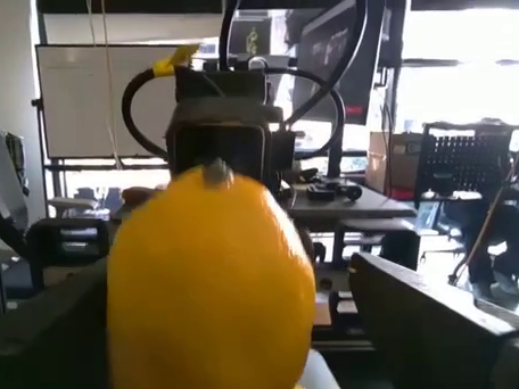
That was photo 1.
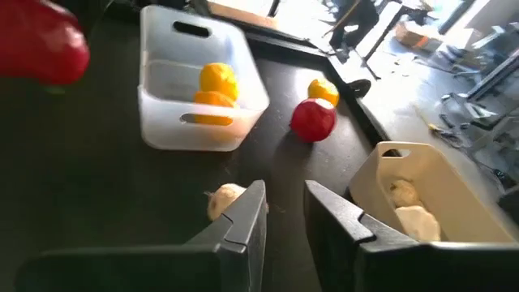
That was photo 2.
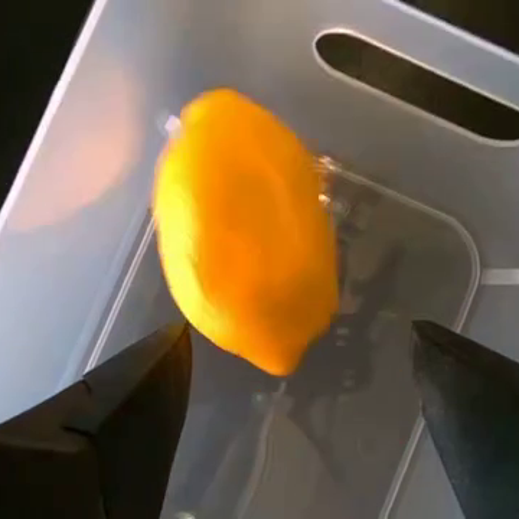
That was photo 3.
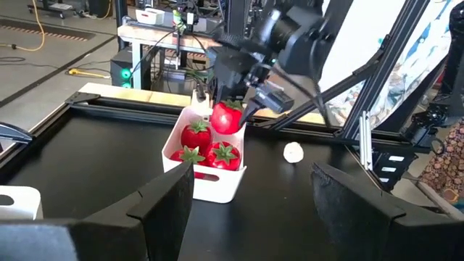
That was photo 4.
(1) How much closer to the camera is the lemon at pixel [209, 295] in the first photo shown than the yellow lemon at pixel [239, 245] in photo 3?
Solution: 3.7 cm
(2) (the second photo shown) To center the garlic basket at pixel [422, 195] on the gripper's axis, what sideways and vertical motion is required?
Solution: 23.7 cm right and 16.1 cm down
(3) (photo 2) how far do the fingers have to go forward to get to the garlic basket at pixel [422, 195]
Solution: 26.5 cm
